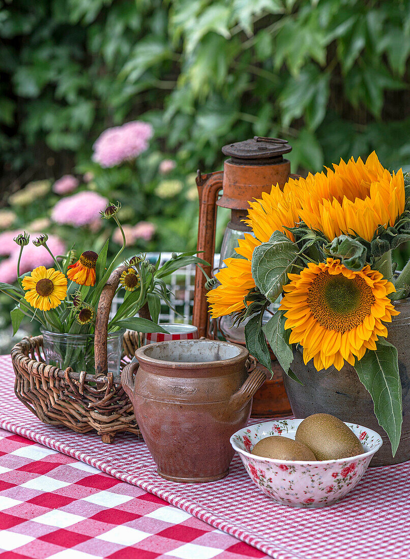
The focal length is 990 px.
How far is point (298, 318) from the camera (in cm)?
95.8
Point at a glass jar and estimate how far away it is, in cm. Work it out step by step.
Pixel: (80, 350)
Edges: (44, 348), (121, 353)
Size in the image = sqrt((121 - 44)^2 + (353 - 348)^2) = 77 px
Real size: about 8.8 cm
Distance from the camera = focal length * real size / size in the image = 990 * 8.8 / 77 = 113.1 cm
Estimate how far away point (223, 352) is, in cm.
104.5
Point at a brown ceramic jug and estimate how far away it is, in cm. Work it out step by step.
Pixel: (191, 404)
Edges: (191, 340), (192, 482)
Size in the image = sqrt((192 - 191)^2 + (482 - 340)^2) = 142 px
Real size: about 14.2 cm
Distance from the camera = focal length * real size / size in the image = 990 * 14.2 / 142 = 99.0 cm
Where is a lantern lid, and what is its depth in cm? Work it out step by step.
Pixel: (257, 150)
Edges: (223, 152), (291, 147)
Size in the image = sqrt((291 - 223)^2 + (152 - 147)^2) = 68 px
Real size: about 8.1 cm
Distance from the camera = focal length * real size / size in the image = 990 * 8.1 / 68 = 117.9 cm
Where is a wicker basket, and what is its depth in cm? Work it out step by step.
Pixel: (82, 386)
Edges: (63, 424), (120, 266)
Size in the image = sqrt((120 - 63)^2 + (424 - 266)^2) = 168 px
Real size: about 18.4 cm
Distance from the camera = focal length * real size / size in the image = 990 * 18.4 / 168 = 108.4 cm
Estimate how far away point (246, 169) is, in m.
1.155
